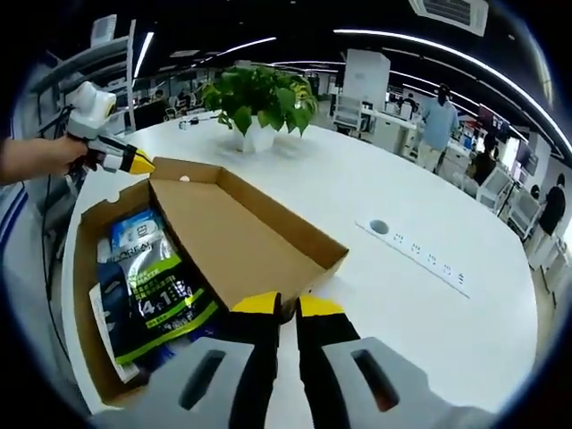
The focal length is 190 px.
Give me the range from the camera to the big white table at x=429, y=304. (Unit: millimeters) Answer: It's about 201 mm away.
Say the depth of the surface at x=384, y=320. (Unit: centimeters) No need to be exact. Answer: Maybe 19 cm.
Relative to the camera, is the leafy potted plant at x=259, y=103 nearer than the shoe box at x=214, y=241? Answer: No
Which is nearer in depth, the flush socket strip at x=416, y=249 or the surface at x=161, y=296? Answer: Looks like the surface at x=161, y=296.
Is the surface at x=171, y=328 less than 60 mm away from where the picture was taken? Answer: No
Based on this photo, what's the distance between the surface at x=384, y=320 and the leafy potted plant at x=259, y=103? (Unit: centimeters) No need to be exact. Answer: Roughly 54 cm.
